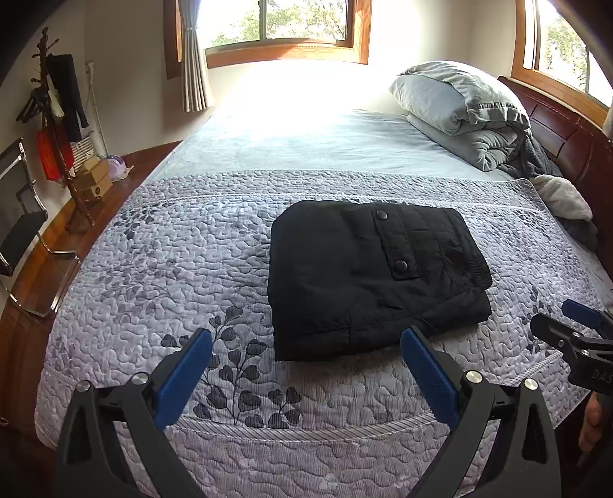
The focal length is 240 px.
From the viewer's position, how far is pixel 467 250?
0.305 meters

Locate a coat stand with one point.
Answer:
(45, 70)

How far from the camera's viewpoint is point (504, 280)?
357mm

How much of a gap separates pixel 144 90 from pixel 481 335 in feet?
8.465

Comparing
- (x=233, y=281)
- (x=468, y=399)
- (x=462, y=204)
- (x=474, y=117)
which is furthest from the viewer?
(x=474, y=117)

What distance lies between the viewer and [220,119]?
109.0 centimetres

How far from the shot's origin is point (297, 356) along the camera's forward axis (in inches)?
9.74

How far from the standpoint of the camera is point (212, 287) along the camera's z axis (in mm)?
342

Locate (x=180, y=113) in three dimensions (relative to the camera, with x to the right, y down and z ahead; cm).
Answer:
(-110.1, -129.8, 156.0)

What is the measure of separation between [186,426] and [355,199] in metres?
0.546

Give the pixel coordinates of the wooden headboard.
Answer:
(566, 134)

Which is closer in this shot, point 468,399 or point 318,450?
point 468,399

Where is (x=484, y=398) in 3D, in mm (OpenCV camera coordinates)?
(62, 48, 53)

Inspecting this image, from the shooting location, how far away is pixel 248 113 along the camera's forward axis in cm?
115.0

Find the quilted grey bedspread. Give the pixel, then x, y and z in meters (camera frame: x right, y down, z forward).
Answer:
[161,276], at (-0.248, 0.026, 0.349)

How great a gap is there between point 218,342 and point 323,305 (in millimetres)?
146

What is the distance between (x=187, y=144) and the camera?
2.768 feet

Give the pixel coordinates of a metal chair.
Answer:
(23, 229)

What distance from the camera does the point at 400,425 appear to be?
0.215 metres

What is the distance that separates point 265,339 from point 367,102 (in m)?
1.955

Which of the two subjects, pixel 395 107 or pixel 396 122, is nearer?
pixel 396 122
